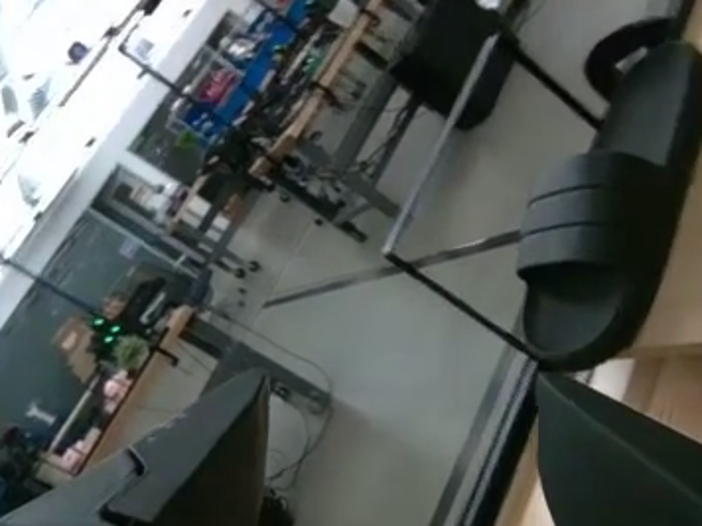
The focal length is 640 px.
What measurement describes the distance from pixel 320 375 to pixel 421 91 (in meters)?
1.709

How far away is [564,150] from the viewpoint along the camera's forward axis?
2714 mm

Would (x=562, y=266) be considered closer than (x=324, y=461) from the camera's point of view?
Yes

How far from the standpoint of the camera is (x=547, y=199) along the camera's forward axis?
0.439 metres

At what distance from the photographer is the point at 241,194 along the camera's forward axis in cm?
416.8

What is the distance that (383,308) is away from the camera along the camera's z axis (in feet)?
11.185

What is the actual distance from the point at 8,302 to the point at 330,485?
2109mm

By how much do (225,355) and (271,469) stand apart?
626 mm

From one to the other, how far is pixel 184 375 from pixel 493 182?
1.886 metres

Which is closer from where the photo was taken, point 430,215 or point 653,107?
point 653,107

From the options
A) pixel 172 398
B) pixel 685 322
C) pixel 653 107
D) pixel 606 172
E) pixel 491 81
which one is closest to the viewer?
pixel 685 322

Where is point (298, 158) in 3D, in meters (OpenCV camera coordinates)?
(-0.308, -0.614, 3.819)

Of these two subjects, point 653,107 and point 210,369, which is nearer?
point 653,107

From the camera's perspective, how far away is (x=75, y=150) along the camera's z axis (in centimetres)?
383.9

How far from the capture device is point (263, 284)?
13.601 feet

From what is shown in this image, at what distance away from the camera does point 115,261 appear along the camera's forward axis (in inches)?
151.23

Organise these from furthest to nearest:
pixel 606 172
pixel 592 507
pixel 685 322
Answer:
pixel 606 172 → pixel 685 322 → pixel 592 507

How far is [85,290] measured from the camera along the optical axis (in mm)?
3738

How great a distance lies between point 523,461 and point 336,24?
12.304 feet

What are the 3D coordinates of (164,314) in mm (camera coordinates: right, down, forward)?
(-934, 259, 3201)

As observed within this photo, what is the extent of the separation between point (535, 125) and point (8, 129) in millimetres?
2932

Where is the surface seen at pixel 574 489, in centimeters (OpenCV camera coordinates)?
(3.1, 3.1, 8.7)

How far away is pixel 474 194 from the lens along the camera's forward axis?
3.254 metres
